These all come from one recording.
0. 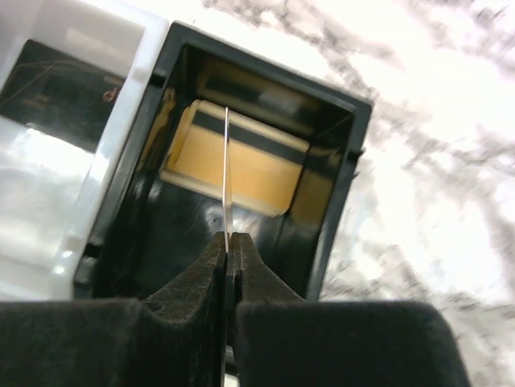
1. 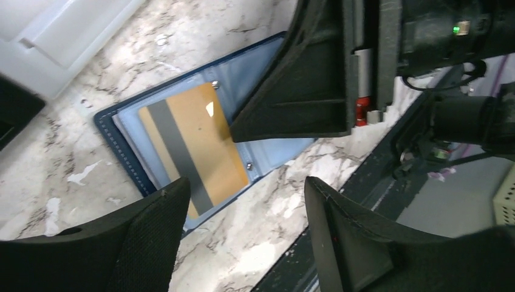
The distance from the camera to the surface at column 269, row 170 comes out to 22.5 cm.
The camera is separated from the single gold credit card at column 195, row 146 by 18.2 cm.
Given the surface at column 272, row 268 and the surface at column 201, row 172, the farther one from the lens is the surface at column 272, row 268.
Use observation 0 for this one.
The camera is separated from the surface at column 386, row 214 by 28.2 cm.
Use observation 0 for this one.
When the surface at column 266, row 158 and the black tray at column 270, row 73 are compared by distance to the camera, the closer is the black tray at column 270, row 73.
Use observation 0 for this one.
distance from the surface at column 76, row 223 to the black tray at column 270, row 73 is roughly 12.5 cm
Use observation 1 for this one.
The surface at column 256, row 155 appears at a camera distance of 21.4 cm.
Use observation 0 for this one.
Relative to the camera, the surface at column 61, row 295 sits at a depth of 18.9 cm.
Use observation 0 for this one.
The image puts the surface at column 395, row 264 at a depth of 28.0 cm.
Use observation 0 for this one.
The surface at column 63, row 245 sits 16.0 cm from the camera.
